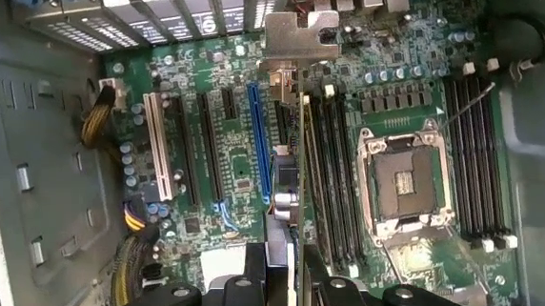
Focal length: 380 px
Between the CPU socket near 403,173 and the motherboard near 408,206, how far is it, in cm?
Just about 2.8 centimeters.
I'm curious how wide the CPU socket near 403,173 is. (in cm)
That'd be about 7.7 centimeters.
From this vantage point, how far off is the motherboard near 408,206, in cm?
It's 31.5 centimeters away.
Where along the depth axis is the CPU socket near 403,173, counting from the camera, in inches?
Close to 12.4 inches.
